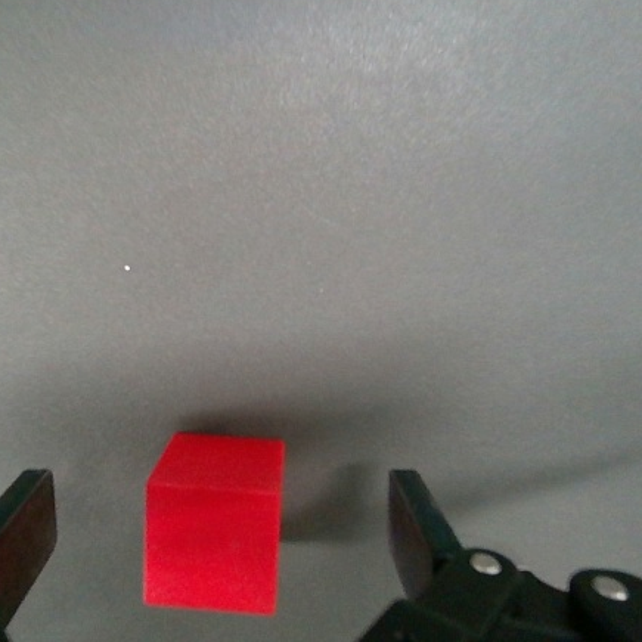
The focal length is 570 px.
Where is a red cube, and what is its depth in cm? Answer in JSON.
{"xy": [213, 540], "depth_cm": 14.3}
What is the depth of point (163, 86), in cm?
17.1
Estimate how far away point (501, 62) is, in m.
0.164
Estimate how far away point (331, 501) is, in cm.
17.8
